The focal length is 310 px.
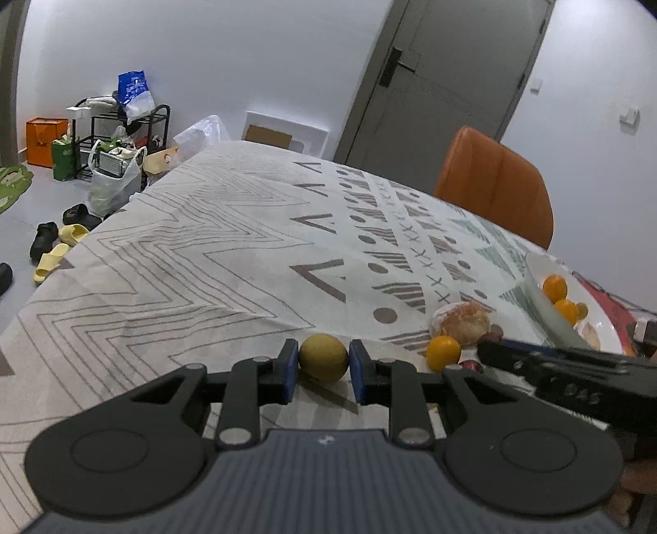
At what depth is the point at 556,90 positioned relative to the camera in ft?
3.294

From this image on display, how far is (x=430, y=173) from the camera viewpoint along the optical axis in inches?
64.55

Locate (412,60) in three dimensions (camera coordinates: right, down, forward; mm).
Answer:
(451, -1109, 1261)

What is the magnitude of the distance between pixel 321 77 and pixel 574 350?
5.243 feet

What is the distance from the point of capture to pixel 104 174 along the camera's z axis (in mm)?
1194

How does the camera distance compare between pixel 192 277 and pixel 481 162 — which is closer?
pixel 192 277

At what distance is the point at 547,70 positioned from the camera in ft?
3.419

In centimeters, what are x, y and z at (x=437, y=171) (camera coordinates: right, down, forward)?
(65.4, -59.8, 163.2)

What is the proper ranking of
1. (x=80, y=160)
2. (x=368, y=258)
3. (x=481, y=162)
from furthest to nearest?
(x=80, y=160) > (x=481, y=162) > (x=368, y=258)

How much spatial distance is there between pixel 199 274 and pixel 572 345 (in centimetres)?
36.6

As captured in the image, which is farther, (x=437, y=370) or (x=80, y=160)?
(x=80, y=160)

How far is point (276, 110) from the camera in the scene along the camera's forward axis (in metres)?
1.444

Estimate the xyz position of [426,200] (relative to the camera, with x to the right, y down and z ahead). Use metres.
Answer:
(0.163, -0.119, 0.467)

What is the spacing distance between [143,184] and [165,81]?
24.18 inches

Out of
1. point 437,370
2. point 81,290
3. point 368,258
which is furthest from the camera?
point 368,258

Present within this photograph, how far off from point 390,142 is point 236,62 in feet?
3.109

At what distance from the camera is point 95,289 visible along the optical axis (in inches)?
5.83

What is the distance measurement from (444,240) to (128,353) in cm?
33.9

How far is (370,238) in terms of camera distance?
295mm

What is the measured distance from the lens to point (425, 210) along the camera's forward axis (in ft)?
1.402

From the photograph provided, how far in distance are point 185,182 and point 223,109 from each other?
145.0 cm

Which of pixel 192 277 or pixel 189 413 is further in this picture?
pixel 192 277

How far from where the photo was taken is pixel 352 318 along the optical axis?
0.208m
